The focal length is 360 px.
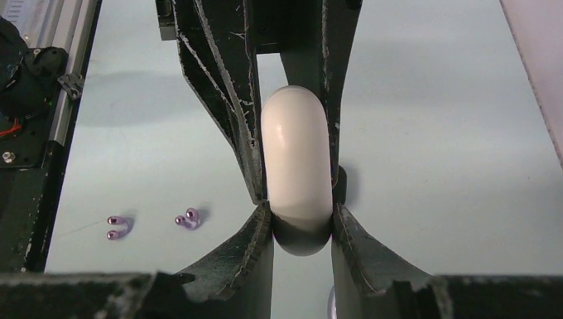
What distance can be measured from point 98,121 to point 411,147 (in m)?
0.454

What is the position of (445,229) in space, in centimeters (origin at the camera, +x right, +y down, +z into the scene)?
(21.9, 9.3, 45.8)

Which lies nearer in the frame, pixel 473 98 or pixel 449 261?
pixel 449 261

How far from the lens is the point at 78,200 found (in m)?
0.482

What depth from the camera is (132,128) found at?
1.728 feet

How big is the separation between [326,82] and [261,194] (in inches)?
2.07

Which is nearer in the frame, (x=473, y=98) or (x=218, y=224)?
(x=218, y=224)

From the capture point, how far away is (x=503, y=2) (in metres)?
0.634

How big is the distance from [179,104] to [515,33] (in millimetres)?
584

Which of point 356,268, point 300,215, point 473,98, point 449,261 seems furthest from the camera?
point 473,98

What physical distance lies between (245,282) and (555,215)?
1.824 ft

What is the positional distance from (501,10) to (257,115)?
0.688 metres

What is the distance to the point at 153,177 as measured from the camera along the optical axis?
494mm

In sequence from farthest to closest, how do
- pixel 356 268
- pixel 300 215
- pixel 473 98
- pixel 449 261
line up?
pixel 473 98
pixel 449 261
pixel 300 215
pixel 356 268

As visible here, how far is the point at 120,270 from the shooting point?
44.3cm

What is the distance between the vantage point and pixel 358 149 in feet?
1.668

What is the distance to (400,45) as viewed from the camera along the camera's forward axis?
1.936ft

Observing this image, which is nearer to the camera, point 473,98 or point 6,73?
point 6,73

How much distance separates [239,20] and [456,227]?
0.439 m

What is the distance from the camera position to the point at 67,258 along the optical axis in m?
0.450

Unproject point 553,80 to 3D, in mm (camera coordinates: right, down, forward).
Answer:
(418, -121, 519)

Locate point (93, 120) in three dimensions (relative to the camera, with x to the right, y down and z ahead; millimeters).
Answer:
(-269, -56, 533)

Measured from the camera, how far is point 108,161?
50.4 cm
